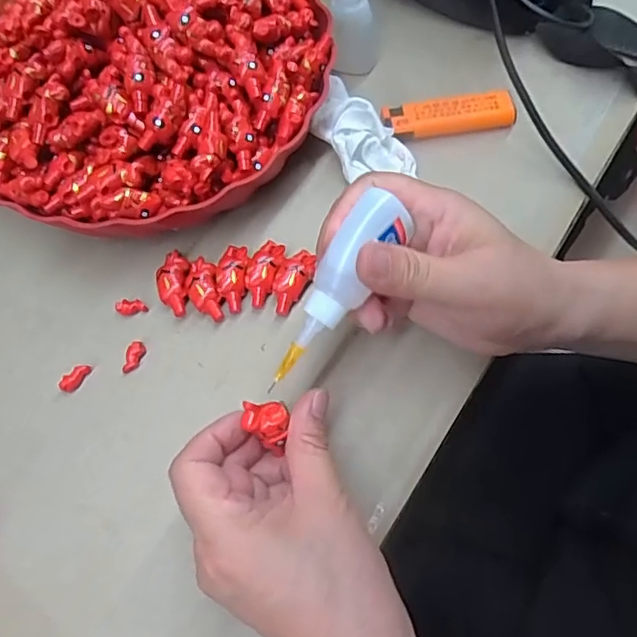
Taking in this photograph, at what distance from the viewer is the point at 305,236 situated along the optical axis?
33.3cm

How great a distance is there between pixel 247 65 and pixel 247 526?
229 mm

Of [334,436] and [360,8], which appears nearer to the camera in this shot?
[334,436]

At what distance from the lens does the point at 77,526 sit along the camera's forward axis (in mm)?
281

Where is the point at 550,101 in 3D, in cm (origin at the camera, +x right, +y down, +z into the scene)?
(15.1, -14.2, 36.3)

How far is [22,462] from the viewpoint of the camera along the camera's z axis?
29.7 cm

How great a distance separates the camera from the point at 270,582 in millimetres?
210

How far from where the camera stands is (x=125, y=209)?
28.8cm

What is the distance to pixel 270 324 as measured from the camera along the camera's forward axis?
313mm

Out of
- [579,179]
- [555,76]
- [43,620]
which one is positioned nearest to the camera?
[43,620]

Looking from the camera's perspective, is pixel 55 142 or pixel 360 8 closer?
pixel 55 142

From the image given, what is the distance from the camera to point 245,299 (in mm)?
319

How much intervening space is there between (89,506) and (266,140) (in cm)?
21.9

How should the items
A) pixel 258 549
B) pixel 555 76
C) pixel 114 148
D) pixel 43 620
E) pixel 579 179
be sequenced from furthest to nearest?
pixel 555 76 → pixel 579 179 → pixel 114 148 → pixel 43 620 → pixel 258 549

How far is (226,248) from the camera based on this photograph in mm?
339

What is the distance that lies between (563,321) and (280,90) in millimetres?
189

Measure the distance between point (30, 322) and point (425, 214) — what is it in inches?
9.60

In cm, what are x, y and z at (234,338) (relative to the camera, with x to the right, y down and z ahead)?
(-4.8, 1.1, 31.3)

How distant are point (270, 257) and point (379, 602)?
18.2 cm

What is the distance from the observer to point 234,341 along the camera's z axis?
312mm

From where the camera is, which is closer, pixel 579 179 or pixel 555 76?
pixel 579 179

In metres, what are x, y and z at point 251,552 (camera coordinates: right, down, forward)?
(-0.025, 0.087, 0.211)

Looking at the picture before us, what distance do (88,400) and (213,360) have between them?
7.3 cm
